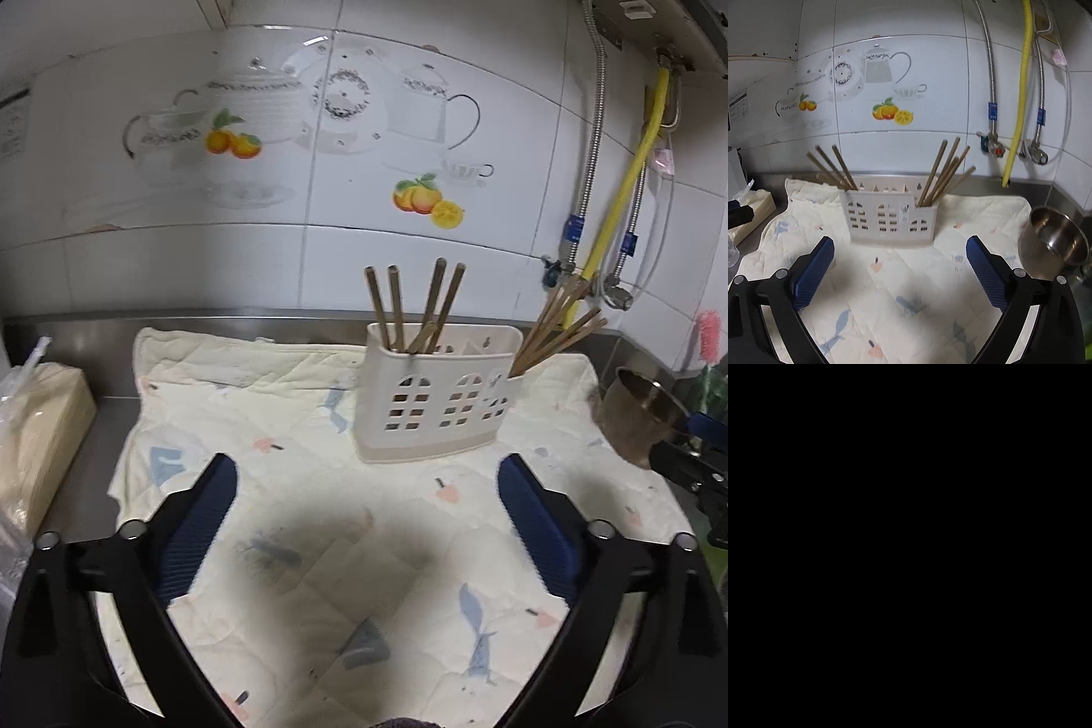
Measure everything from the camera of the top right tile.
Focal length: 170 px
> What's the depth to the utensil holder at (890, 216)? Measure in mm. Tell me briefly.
Roughly 333 mm.
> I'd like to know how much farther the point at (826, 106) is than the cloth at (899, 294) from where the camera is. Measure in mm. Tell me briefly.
Just about 134 mm.
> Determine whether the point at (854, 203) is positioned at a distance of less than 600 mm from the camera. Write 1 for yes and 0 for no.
1
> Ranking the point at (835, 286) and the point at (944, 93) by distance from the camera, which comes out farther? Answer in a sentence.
I think the point at (944, 93).
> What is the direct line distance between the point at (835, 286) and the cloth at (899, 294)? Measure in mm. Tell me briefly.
123 mm or so.
